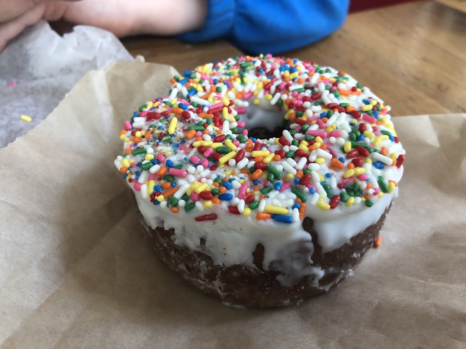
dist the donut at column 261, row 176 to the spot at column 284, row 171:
0.7 cm
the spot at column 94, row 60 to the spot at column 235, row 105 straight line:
7.5 cm
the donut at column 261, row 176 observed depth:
18.1 cm
